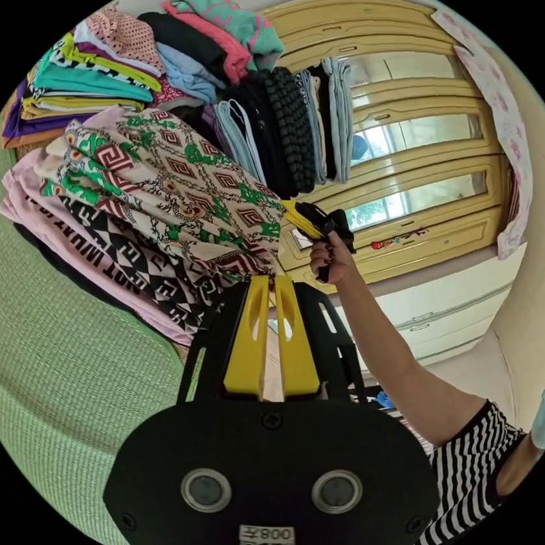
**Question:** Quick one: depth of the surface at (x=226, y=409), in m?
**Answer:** 0.047 m

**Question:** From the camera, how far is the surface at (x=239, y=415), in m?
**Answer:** 0.045 m

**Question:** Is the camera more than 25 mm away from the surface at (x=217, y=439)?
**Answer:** Yes

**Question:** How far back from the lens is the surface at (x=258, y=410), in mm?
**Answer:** 47 mm

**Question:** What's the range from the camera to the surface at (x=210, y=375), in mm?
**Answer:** 62 mm

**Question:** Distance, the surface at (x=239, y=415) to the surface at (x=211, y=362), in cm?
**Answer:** 2.7 cm

